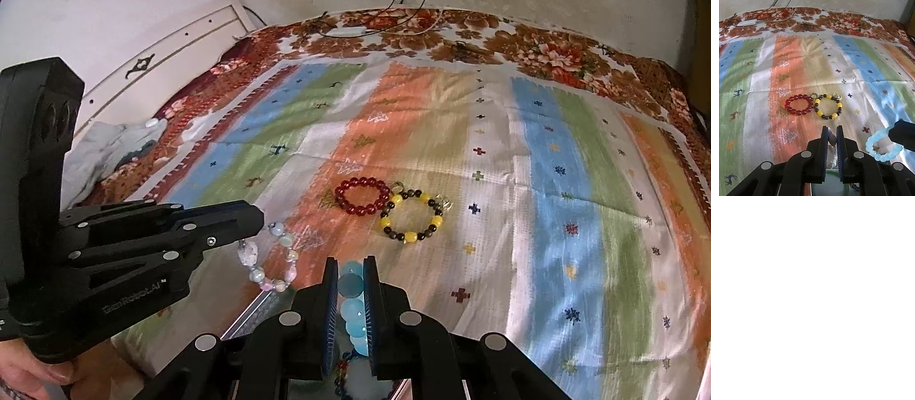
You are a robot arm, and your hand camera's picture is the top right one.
The camera sees the striped cloth located at 731,107 at a depth of 30.2 centimeters.
Ranking the spot at pixel 849,64 and the spot at pixel 852,131 by depth, the farther comes out as the spot at pixel 849,64.
Ranking the spot at pixel 878,143 and the spot at pixel 904,16 by depth, the farther comes out as the spot at pixel 904,16.
From where the picture was taken, the spot at pixel 785,57 is about 48.2 centimeters away.
distance from the spot at pixel 849,64 to the striped cloth located at 731,107 is roughly 44.0 centimeters
